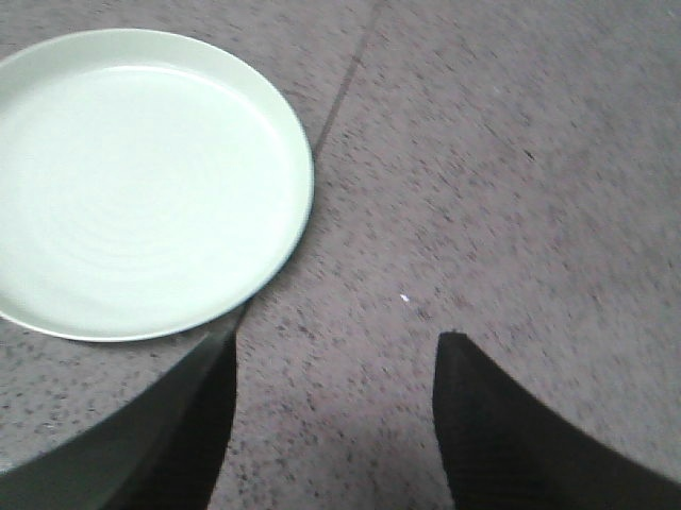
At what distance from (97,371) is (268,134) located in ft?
0.491

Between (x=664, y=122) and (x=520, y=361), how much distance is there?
219 mm

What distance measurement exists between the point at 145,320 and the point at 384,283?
11.7 centimetres

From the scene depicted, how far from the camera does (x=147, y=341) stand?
240 mm

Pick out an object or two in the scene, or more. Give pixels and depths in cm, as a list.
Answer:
- plate (139, 181): 27.5 cm

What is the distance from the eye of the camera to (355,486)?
22.5 centimetres

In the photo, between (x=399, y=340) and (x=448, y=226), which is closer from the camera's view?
(x=399, y=340)

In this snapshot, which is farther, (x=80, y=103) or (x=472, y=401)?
(x=80, y=103)

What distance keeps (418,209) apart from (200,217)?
4.70 inches

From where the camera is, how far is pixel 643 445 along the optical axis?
0.844 feet

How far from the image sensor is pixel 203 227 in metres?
0.269

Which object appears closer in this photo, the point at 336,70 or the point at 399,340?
the point at 399,340

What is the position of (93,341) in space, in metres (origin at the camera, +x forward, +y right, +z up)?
(0.236, -0.108, -0.046)

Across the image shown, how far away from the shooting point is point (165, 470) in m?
0.072

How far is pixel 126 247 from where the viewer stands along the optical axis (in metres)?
0.257

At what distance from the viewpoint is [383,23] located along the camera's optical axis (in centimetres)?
36.4

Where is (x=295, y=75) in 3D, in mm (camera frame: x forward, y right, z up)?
(329, -26, 101)

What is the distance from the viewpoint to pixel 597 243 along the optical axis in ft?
1.007
